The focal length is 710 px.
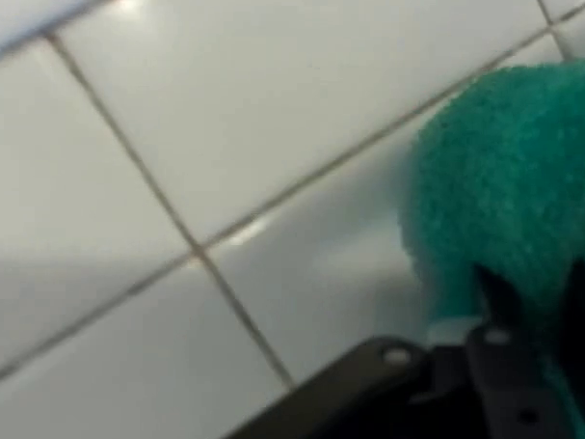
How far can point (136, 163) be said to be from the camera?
171 mm

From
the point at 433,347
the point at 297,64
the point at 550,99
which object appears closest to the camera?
the point at 433,347

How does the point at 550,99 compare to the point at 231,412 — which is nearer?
the point at 550,99

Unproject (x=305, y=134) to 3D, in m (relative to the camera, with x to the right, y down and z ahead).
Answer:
(0.003, -0.021, 0.178)

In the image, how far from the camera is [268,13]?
17.3 centimetres

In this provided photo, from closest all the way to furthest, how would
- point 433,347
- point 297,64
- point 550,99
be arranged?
point 433,347 < point 550,99 < point 297,64

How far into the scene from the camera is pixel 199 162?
0.569 ft

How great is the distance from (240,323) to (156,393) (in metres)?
0.03

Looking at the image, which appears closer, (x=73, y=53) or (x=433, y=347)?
(x=433, y=347)

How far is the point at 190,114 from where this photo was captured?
17.2 centimetres

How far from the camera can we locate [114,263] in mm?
172

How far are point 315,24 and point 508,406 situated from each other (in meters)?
0.11

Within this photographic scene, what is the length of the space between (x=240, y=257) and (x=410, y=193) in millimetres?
46

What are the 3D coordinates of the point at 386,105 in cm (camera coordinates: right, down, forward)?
(2.4, -2.9, 18.1)

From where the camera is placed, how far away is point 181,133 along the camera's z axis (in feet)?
0.56

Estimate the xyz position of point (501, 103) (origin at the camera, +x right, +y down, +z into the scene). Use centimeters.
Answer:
(4.9, -2.7, 16.1)

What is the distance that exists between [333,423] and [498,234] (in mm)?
68

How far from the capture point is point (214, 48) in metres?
0.17

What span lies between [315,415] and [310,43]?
0.331 feet

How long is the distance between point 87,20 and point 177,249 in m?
0.05

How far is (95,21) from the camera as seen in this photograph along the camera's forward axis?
0.544ft

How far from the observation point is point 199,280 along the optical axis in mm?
176
